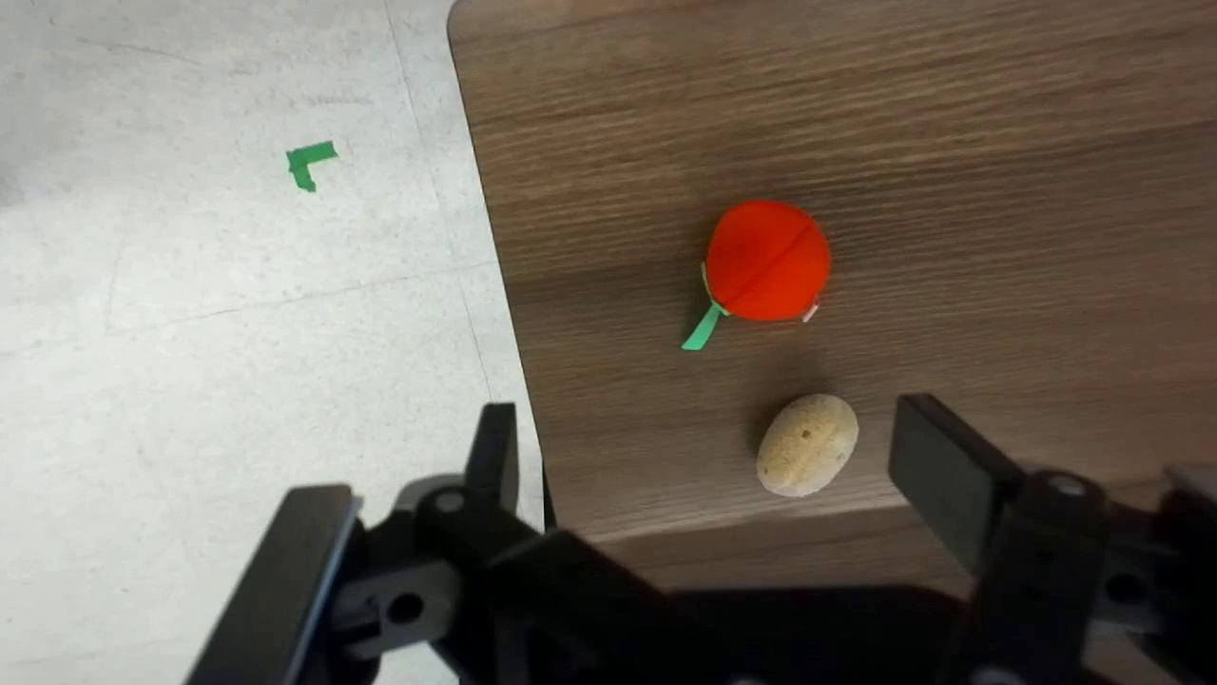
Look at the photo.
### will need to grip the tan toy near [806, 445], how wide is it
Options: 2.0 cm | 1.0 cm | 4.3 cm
4.3 cm

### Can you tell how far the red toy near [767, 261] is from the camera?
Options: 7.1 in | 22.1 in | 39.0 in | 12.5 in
12.5 in

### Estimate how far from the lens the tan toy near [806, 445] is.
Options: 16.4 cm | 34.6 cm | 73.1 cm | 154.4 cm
34.6 cm

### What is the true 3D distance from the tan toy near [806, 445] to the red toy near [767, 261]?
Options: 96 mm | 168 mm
96 mm

